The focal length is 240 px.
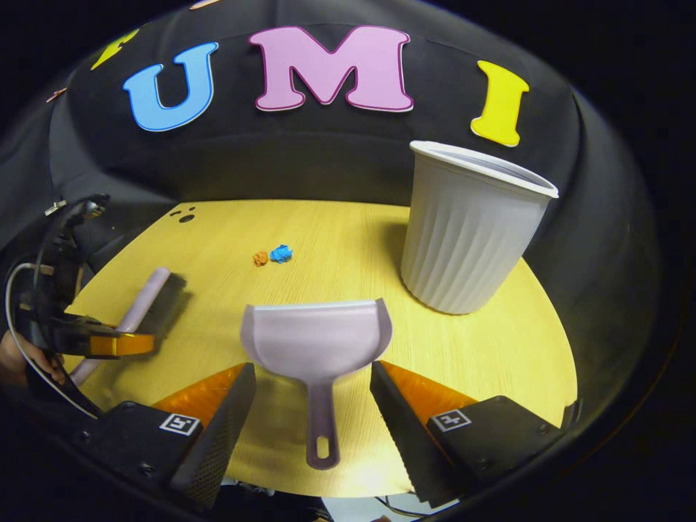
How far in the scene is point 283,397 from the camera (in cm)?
22.8

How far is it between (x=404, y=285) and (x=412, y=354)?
153 millimetres

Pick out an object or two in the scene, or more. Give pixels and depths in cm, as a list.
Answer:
- ribbed white bin (468, 239): 26.4 cm

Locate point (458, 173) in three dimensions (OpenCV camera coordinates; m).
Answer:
(0.129, -0.110, 0.226)

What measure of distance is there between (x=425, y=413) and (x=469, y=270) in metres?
0.254

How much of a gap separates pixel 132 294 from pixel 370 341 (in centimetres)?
49.0

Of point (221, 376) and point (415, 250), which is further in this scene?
point (415, 250)

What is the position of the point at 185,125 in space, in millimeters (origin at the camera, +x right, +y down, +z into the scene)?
(-456, -477, 451)

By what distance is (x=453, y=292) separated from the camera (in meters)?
0.319

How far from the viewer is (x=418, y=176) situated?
0.302 m

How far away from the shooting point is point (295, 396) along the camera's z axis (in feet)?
0.759

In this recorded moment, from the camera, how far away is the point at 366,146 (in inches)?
22.17

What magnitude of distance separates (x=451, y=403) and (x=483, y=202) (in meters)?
0.230

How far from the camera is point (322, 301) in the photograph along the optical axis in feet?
1.212

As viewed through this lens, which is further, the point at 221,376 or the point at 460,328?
the point at 460,328

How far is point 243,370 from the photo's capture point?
119mm

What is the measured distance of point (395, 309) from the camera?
1.184 feet

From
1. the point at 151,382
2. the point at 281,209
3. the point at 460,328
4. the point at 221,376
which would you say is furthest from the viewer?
the point at 281,209
